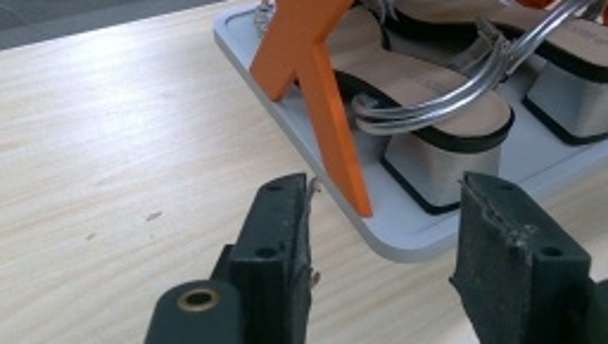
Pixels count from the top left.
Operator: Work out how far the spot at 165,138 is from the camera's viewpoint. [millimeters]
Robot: 330mm.
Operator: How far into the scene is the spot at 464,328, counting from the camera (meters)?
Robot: 0.240m.
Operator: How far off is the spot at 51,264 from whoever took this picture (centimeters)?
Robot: 26.8cm.
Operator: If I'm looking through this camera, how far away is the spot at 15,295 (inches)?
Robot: 10.1in.
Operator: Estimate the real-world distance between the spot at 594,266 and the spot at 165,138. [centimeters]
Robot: 25.8cm.
